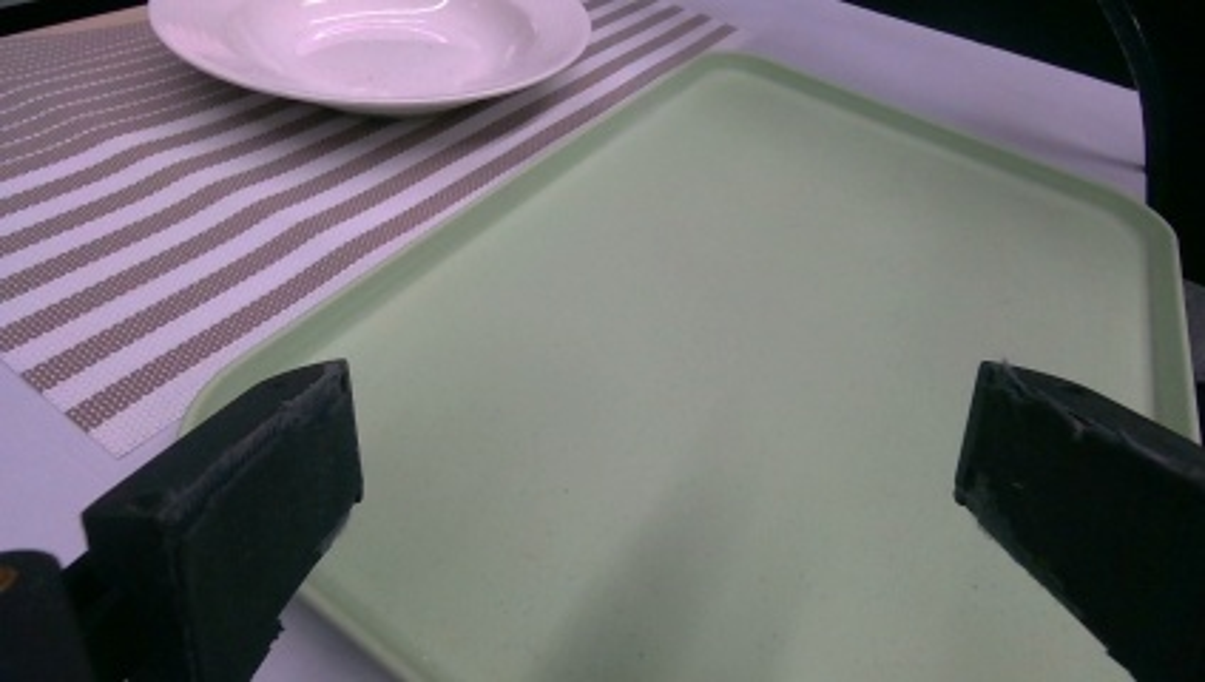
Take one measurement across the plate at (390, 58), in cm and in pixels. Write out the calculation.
True size ≈ 17.0 cm
Edges: (183, 56), (575, 56)
Size in the image = 575 − 183 = 392 px
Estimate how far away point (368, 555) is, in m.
0.16
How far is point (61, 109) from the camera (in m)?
0.28
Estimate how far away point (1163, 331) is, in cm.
25.6
